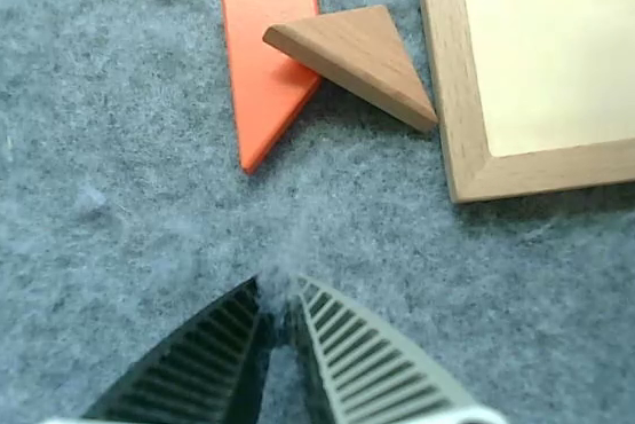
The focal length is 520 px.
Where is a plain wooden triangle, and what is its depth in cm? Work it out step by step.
Position in the image: (360, 53)
Edges: (344, 89), (388, 12)
Apparent size = sqrt((388 - 344)**2 + (89 - 12)**2) = 89 px
Real size ~ 2.3 cm
Depth = focal length * real size / apparent size = 520 * 2.3 / 89 = 13.4 cm
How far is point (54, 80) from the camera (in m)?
0.14
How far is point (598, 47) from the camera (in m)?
0.13
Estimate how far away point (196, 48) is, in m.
0.14
